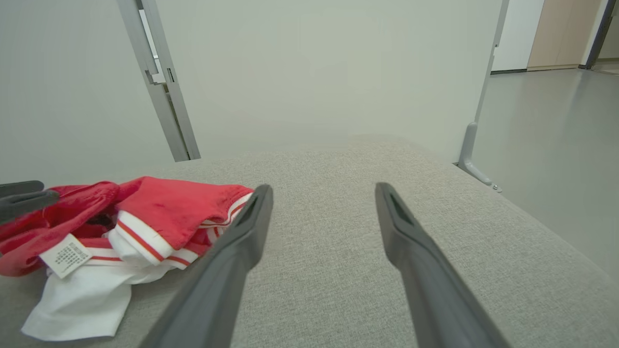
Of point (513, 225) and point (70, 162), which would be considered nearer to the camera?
point (513, 225)

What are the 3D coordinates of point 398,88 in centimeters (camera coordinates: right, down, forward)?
(29.1, -28.0, 83.0)

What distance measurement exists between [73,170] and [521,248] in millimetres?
1030

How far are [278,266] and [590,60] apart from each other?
528.7 cm

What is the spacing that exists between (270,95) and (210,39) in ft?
0.679

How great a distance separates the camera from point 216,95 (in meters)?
0.720

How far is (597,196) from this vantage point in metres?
1.212

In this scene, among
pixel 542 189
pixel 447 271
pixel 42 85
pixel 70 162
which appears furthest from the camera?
pixel 542 189

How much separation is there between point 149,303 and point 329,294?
0.523ft

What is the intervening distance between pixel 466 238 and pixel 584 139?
243.6 centimetres

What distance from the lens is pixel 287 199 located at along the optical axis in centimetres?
34.7

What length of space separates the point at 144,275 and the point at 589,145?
8.679ft

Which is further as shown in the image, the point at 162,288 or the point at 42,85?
the point at 42,85

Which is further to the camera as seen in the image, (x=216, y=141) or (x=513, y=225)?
(x=216, y=141)

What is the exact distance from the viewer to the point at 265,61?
704 mm

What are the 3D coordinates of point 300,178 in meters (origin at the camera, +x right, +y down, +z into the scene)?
(-0.014, 0.008, 0.391)

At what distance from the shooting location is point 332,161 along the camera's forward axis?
44.0cm

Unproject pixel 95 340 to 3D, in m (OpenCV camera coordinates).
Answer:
(-0.172, 0.134, 0.200)

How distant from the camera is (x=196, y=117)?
2.421ft

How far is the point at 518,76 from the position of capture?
3327mm

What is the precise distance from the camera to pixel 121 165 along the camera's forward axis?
75.4 centimetres

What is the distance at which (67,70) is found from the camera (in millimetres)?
615

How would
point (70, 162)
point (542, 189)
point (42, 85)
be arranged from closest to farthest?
point (42, 85) → point (70, 162) → point (542, 189)
